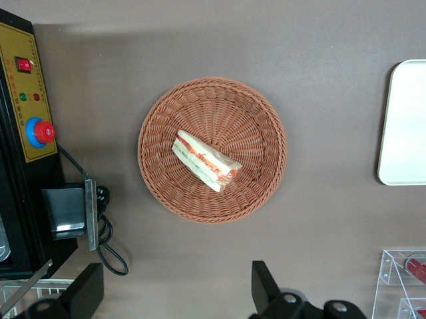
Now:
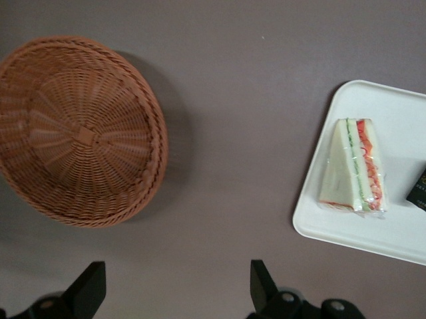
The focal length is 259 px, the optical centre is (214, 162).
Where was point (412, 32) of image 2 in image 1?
out of view
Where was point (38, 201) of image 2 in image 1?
[187, 210]
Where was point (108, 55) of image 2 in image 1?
[234, 85]
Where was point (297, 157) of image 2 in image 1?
[372, 127]
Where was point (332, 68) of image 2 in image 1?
[385, 56]
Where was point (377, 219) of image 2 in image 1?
out of view
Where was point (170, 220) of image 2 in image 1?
[283, 202]
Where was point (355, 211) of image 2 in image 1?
out of view
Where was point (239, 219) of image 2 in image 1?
[337, 186]
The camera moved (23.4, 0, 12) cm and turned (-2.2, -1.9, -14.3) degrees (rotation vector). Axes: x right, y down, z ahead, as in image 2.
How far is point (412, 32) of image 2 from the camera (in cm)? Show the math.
Match in image 1: out of view, so can't triangulate
Depth ≈ 36.3 cm
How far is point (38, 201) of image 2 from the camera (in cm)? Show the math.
Match in image 1: (187, 210)
Lens distortion: small
With the camera's turn undone = (187, 210) rotated by (2.2, 1.9, 14.3) degrees = (186, 193)
Shift in x = 186 − 38 = 148 px
Pixels from centre = 186 − 214 = -28 px
Depth = (focal length × move right − pixels from centre × move ahead) ÷ shift = (259 × 23.4 − (-28) × 12) ÷ 148 = (6060.6 − (-336)) ÷ 148 = 6396.6 ÷ 148 = 43.2 cm
